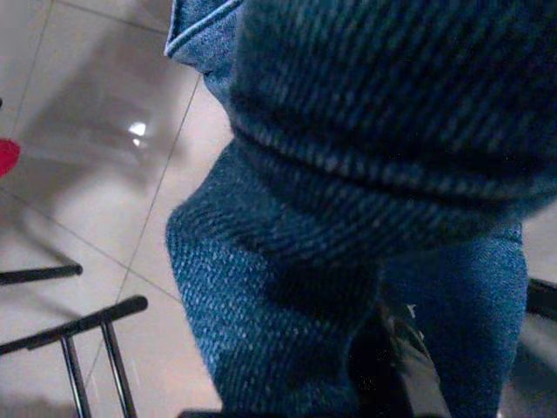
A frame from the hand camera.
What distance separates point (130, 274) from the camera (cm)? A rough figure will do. ~85 cm
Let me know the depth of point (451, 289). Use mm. ~97 mm
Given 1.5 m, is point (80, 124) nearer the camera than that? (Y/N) Y
